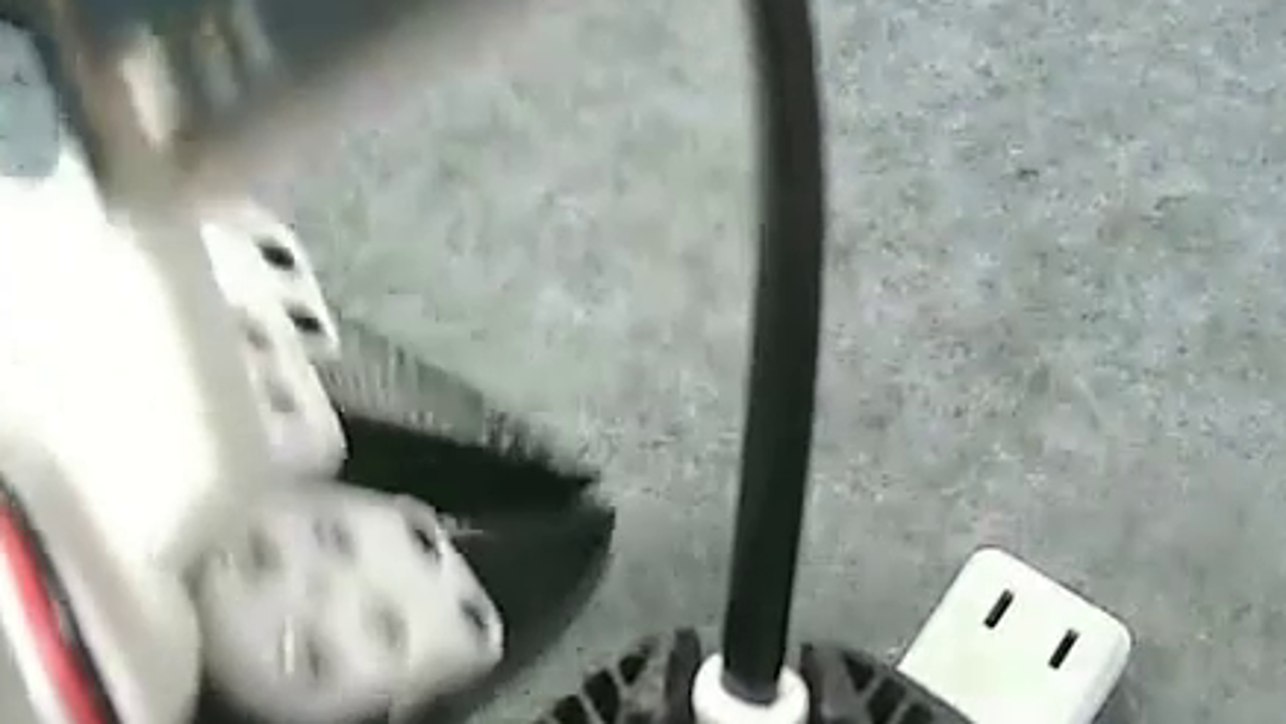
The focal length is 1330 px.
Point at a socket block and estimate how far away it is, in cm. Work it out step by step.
Location: (1016, 654)
Endpoints: (940, 604), (1098, 711)
Apparent size = sqrt((1098 - 940)^2 + (711 - 604)^2) = 191 px
True size: about 3.2 cm
Distance = focal length * true size / apparent size = 1330 * 3.2 / 191 = 22.3 cm
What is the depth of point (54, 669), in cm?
10.3
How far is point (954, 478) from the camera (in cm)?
27.1
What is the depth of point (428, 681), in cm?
13.8
